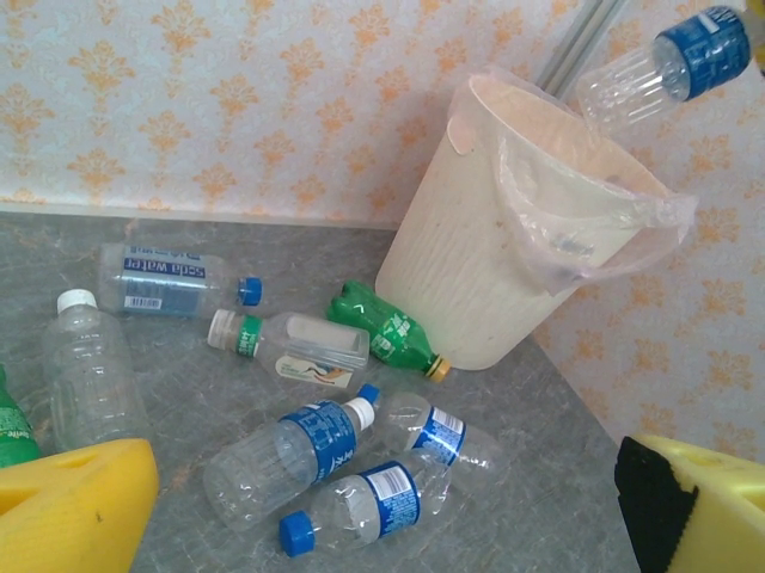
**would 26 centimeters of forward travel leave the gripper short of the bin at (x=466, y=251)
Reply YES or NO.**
YES.

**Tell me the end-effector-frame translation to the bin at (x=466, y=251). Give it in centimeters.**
9.1 right, 11.7 down, 41.5 forward

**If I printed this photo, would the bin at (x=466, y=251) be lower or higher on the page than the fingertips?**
Higher.

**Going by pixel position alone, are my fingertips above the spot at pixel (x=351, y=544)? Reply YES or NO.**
YES.

